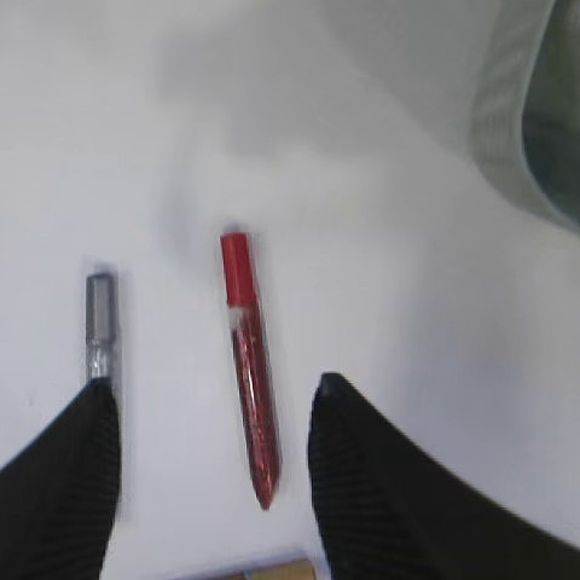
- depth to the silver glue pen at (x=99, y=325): 27 centimeters.
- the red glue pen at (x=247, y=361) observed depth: 26 centimeters.
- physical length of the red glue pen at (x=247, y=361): 12 centimeters.
